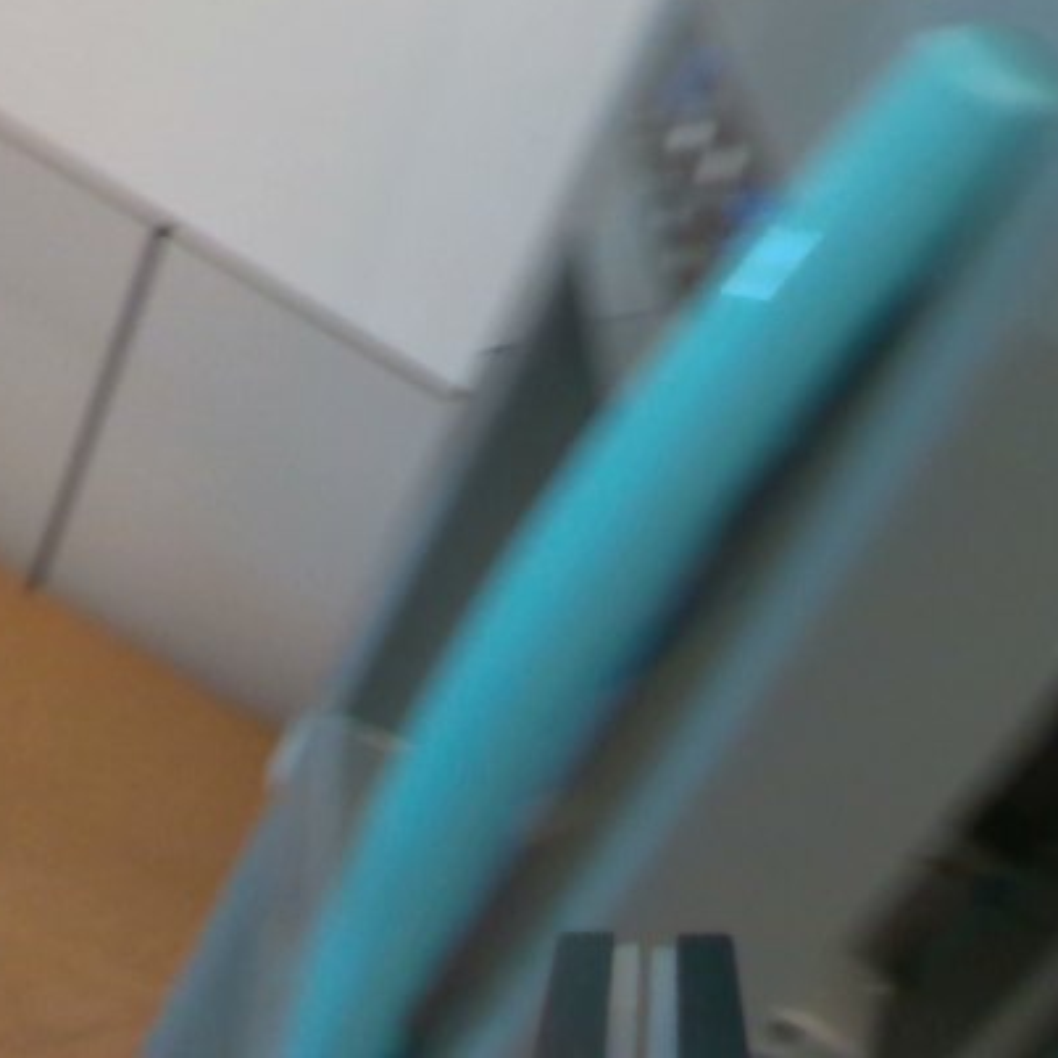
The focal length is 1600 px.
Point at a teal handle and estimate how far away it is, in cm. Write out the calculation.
Position in the image: (664, 506)
Edges: (556, 478), (697, 578)
Apparent span = √((697 - 556)² + (578 - 478)²) = 173 px
Actual span ≈ 2.6 cm
Depth = focal length × actual span / apparent span = 1600 × 2.6 / 173 = 24.0 cm
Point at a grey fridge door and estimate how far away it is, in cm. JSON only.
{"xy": [1032, 480], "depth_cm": 21.0}
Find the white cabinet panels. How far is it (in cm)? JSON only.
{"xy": [190, 401], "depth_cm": 66.9}
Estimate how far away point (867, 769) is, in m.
0.238
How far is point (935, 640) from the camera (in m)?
0.225
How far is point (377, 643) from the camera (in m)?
0.415
